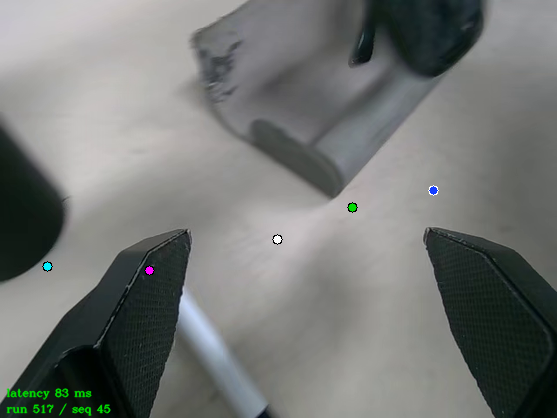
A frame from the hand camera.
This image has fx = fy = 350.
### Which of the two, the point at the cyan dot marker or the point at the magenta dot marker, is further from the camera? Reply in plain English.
The farther one is the point at the cyan dot marker.

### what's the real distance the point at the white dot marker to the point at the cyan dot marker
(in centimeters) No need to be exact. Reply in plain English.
Roughly 11 cm in a straight line.

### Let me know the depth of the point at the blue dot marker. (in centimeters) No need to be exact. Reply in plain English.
Somewhere near 18 cm.

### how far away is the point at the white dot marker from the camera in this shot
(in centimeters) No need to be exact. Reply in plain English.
17 cm.

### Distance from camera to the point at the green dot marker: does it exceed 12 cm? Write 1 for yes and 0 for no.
1

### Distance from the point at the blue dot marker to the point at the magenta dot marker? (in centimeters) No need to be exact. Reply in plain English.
Approximately 15 cm.

